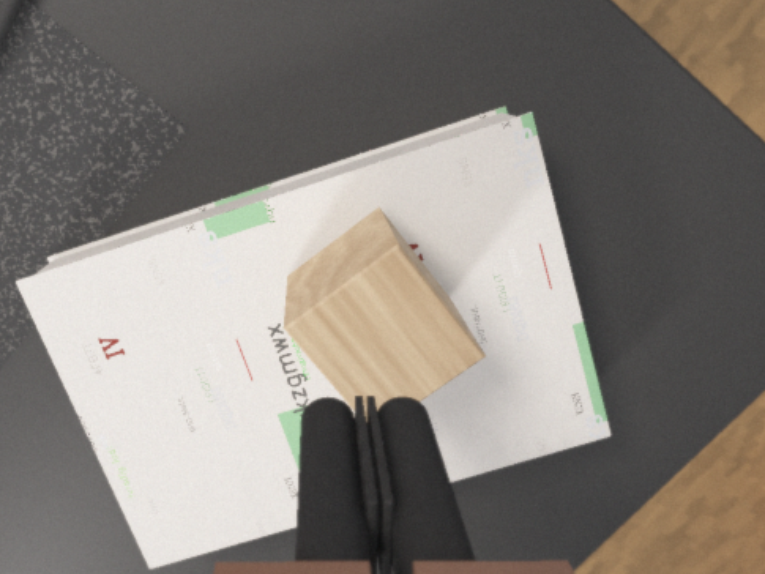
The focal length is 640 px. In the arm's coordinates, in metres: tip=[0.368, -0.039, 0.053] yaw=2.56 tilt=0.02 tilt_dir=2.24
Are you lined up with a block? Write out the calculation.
Block: pixel (377, 317)
Where the gripper would land: (356, 383)
Gap right in the picture: about 0.006 m
Gap up in the picture: about 0.018 m
Picture right, in the arm's axes = (cos(yaw), sin(yaw)) = (cos(2.56), sin(2.56)) = (-0.836, 0.549)
Picture up, in the arm's axes = (-sin(yaw), cos(yaw)) = (-0.549, -0.836)
Move = gap right * picture right + gap up * picture up = 0.006 * (-0.836, 0.549) + 0.018 * (-0.549, -0.836) = (-0.015, -0.012) m
New position = tip + move = (0.368, -0.039) + (-0.015, -0.012) = (0.353, -0.051) m
Length of the move = sqrt((-0.015)^2 + (-0.012)^2) = 0.019 m
Lined up (within 0.02 m)? 0.019 < 0.02, so yes
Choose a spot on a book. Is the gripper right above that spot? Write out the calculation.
Book: pixel (226, 365)
Where the gripper would land: (356, 383)
Gap right in the picture: about -0.039 m
Gap up in the picture: about -0.016 m (as if seen from straight overhead; perspective puts the point's pixel above the landing spot)
Picture right, in the arm's axes = (cos(yaw), sin(yaw)) = (cos(2.56), sin(2.56)) = (-0.836, 0.549)
Picture up, in the arm's axes = (-sin(yaw), cos(yaw)) = (-0.549, -0.836)
Move = gap right * picture right + gap up * picture up = -0.039 * (-0.836, 0.549) + (-0.016) * (-0.549, -0.836) = (0.041, -0.008) m
New position = tip + move = (0.368, -0.039) + (0.041, -0.008) = (0.409, -0.047) m
Length of the move = sqrt(0.041^2 + (-0.008)^2) = 0.042 m
Lined up (within 0.02 m)? 0.042 >= 0.02, so no
